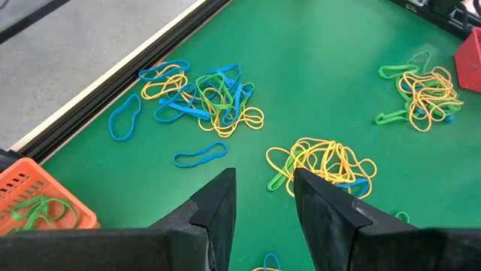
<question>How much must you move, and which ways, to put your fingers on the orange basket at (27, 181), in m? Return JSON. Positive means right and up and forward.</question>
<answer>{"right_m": -0.258, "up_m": -0.087, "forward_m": 0.145}</answer>
